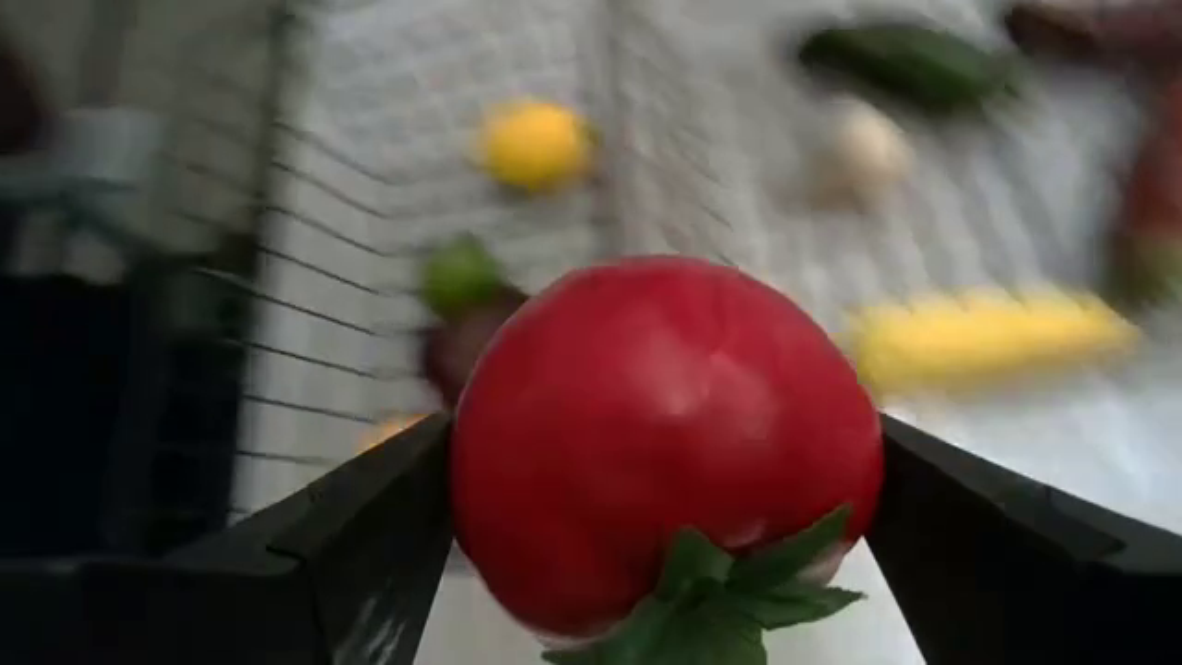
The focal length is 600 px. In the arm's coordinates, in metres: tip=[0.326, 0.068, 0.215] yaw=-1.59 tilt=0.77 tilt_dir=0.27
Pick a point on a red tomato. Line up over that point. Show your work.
Red tomato: pixel (667, 444)
Where the gripper would land: (656, 437)
Error right in the picture ≈ 0.007 m
Error up in the picture ≈ -0.008 m
Picture right, in the arm's axes = (cos(yaw), sin(yaw)) = (cos(-1.59), sin(-1.59)) = (-0.019, -1.000)
Picture up, in the arm's axes = (-sin(yaw), cos(yaw)) = (1.000, -0.019)
Move = error right * picture right + error up * picture up = 0.007 * (-0.019, -1.000) + (-0.008) * (1.000, -0.019) = (-0.008, -0.007) m
New position = tip + move = (0.326, 0.068) + (-0.008, -0.007) = (0.318, 0.061) m
Length of the move = sqrt((-0.008)^2 + (-0.007)^2) = 0.011 m
Lined up before the move (within 0.02 m)? 0.011 < 0.02, so yes
